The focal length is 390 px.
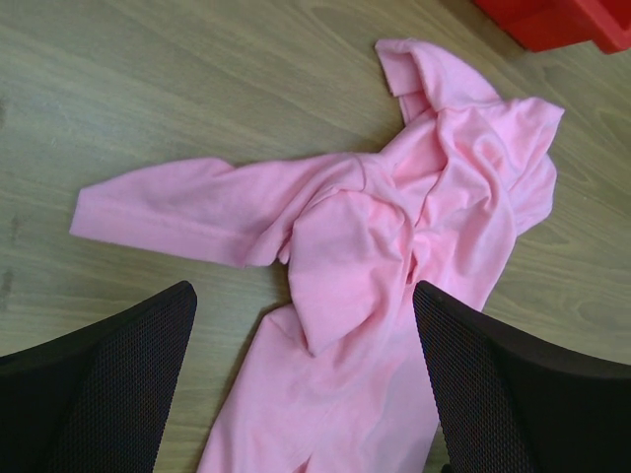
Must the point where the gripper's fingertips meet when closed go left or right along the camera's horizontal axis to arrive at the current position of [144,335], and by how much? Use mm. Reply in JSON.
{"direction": "left", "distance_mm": 42}

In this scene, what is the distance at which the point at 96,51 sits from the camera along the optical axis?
8.16 inches

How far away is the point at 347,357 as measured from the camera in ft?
1.008

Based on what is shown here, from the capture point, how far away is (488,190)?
0.288 meters

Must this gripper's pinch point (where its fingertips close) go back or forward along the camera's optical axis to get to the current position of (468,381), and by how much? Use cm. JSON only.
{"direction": "back", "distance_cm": 5.4}

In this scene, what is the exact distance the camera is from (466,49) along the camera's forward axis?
1.058ft

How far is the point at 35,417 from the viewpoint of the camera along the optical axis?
67mm

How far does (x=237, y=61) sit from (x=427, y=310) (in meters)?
0.196

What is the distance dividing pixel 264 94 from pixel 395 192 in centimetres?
10.7

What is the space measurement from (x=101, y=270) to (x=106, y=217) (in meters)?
0.032

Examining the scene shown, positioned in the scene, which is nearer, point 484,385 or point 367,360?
point 484,385

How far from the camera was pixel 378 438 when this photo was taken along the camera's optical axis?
0.339 m

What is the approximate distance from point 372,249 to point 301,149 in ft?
0.282

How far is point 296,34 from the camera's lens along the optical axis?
25.5 cm

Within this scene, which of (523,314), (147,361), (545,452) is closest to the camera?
(545,452)

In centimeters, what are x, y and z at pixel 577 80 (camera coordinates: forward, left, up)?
(39.4, -26.8, 16.6)

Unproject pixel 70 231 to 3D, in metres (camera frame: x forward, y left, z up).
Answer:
(0.213, 0.138, 0.006)

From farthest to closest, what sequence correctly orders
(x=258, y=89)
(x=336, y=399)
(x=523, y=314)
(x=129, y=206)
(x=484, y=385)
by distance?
(x=523, y=314) → (x=336, y=399) → (x=258, y=89) → (x=129, y=206) → (x=484, y=385)

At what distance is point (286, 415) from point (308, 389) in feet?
0.081

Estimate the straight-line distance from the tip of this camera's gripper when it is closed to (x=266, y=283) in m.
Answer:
0.126

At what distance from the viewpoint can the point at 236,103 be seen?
0.244 meters

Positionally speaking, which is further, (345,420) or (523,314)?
(523,314)

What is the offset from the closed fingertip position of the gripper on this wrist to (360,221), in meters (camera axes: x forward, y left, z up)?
(0.098, -0.033, 0.032)

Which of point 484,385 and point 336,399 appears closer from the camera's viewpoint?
point 484,385

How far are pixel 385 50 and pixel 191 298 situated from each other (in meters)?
0.225

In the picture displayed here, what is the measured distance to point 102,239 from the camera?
22.0 cm

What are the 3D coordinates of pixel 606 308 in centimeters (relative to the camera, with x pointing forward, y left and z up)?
(48.3, -36.5, -8.6)
